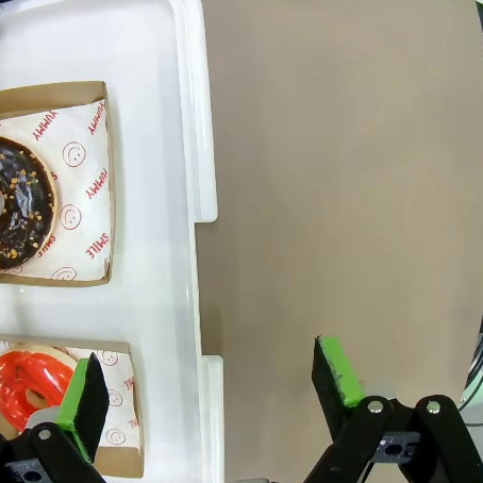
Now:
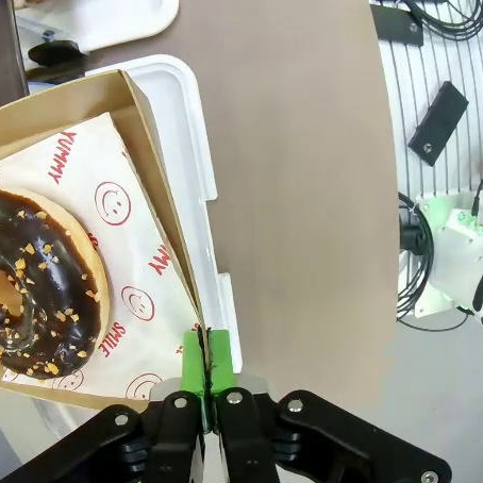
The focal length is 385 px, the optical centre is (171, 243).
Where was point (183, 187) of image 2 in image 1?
[159, 194]
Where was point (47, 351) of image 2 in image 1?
moved
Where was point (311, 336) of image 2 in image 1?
hidden
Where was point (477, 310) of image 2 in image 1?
out of view
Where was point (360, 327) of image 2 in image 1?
hidden
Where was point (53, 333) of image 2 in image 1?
moved
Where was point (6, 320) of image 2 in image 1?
moved
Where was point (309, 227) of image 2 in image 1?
[364, 287]
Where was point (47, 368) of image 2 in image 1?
moved
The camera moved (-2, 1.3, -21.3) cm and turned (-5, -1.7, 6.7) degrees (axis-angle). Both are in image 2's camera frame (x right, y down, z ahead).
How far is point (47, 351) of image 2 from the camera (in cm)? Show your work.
Match in image 1: it moved, so can't triangulate
Estimated depth ≈ 16.3 cm
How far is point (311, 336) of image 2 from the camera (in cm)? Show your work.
Match in image 1: hidden, so can't triangulate
Estimated depth ≈ 53.2 cm
